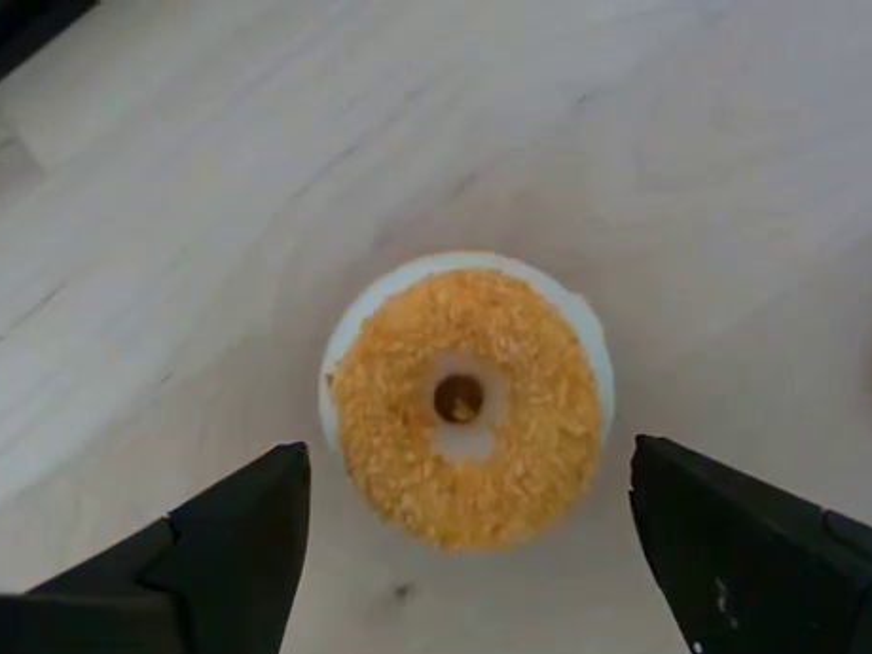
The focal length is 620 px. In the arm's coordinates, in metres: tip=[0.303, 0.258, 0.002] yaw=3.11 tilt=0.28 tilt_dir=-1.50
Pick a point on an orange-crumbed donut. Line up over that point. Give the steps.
Orange-crumbed donut: at (486, 503)
Spot straight below the gripper: (465, 454)
Offset right in the image ≈ 0.004 m
Offset up in the image ≈ -0.010 m
Image right, in the arm's axes = (cos(yaw), sin(yaw)) = (cos(3.11), sin(3.11)) = (-1.000, 0.032)
Image up, in the arm's axes = (-sin(yaw), cos(yaw)) = (-0.032, -1.000)
Move = offset right * image right + offset up * image up = 0.004 * (-1.000, 0.032) + (-0.010) * (-0.032, -1.000) = (-0.004, 0.010) m
Goal = tip + move = (0.303, 0.258) + (-0.004, 0.010) = (0.299, 0.268) m
Distance to move = sqrt((-0.004)^2 + 0.010^2) = 0.011 m
Lined up before the move (within 0.02 m)? 0.011 < 0.02, so yes
